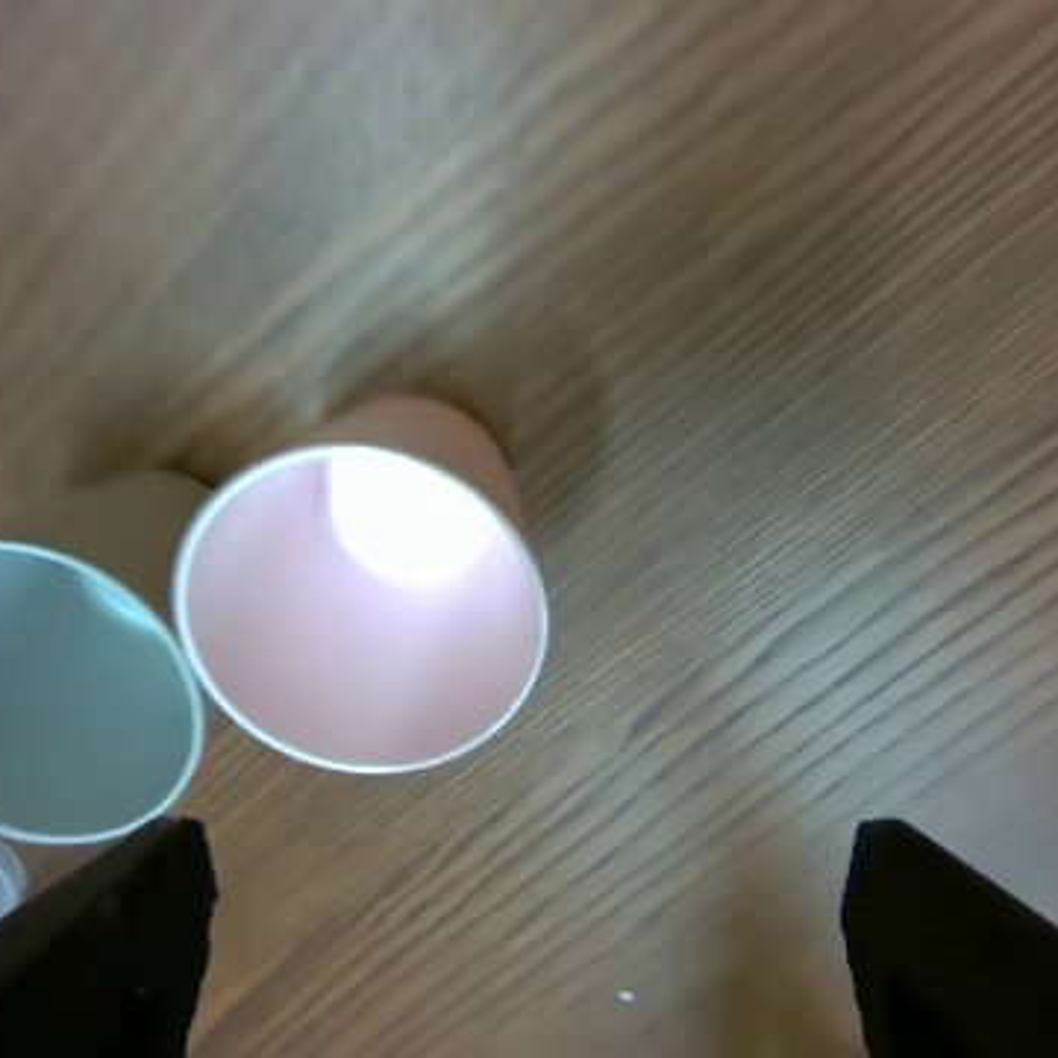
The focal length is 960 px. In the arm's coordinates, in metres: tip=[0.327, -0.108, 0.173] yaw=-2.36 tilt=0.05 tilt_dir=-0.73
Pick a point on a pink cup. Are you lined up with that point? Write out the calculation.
Pink cup: at (360, 592)
Spot straight below the gripper: (516, 501)
Offset right in the picture ~ -0.044 m
Offset up in the picture ~ -0.050 m
Picture right, in the arm's axes = (cos(yaw), sin(yaw)) = (cos(-2.36), sin(-2.36)) = (-0.710, -0.704)
Picture up, in the arm's axes = (-sin(yaw), cos(yaw)) = (0.704, -0.710)
Move = offset right * picture right + offset up * picture up = -0.044 * (-0.710, -0.704) + (-0.050) * (0.704, -0.710) = (-0.004, 0.066) m
New position = tip + move = (0.327, -0.108) + (-0.004, 0.066) = (0.323, -0.042) m
Length of the move = sqrt((-0.004)**2 + 0.066**2) = 0.066 m
Lined up (within 0.02 m)? 0.066 >= 0.02, so no
